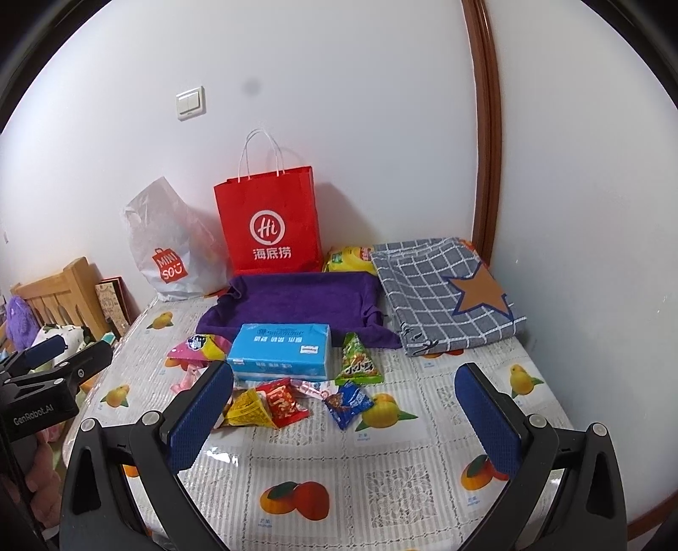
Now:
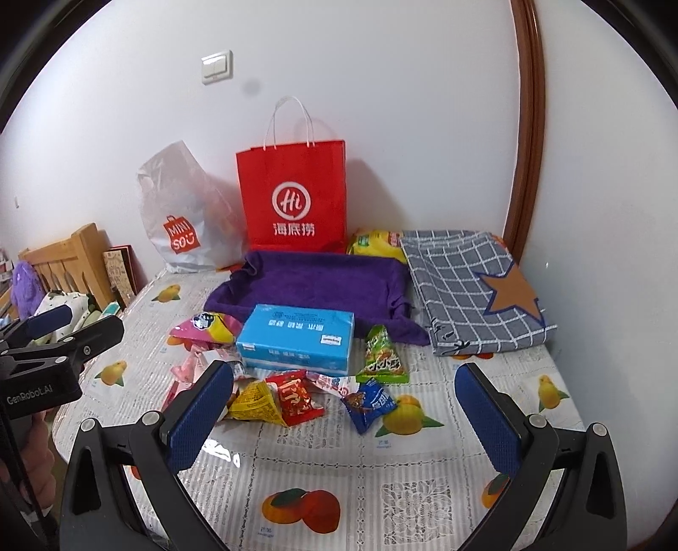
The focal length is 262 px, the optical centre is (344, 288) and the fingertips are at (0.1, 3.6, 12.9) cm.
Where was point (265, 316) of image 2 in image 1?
[251, 334]
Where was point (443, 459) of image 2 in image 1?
[419, 447]
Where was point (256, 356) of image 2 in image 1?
[245, 369]
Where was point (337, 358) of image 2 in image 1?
[316, 365]
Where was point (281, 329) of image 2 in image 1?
[265, 343]
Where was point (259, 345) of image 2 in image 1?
[248, 359]
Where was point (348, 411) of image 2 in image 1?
[330, 411]
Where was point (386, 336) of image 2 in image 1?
[357, 342]
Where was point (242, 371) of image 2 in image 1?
[235, 384]
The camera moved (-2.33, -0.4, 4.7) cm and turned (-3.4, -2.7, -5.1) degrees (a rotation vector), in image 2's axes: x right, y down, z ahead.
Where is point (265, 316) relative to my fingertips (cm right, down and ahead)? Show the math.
Match in image 1: (251, 334)
Lens distortion: small
Without the rotation = (251, 334) rotated by (3.4, 2.7, 5.1) degrees = (262, 310)
Shift in y = 310 - 316 = -6 px, too small to triangulate
Estimated depth: about 36.6 cm
Right of the camera: about -11.4 cm
Down from the camera: about 4.1 cm
From the fingertips = (right, down, depth) - fingertips = (-11.4, 4.1, 36.6) - (0.1, 3.6, 12.9) = (-11.5, 0.5, 23.7) cm
Is that point where the fingertips would close? no
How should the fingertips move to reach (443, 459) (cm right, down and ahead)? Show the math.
Match in image 1: (419, 447)
Lens distortion: too large to triangulate
Estimated depth: about 24.3 cm
Right of the camera: about 11.6 cm
Down from the camera: about 20.0 cm
From the fingertips = (right, down, depth) - fingertips = (11.6, 20.0, 24.3) - (0.1, 3.6, 12.9) = (11.5, 16.4, 11.4) cm
Is that point where the fingertips would close? no
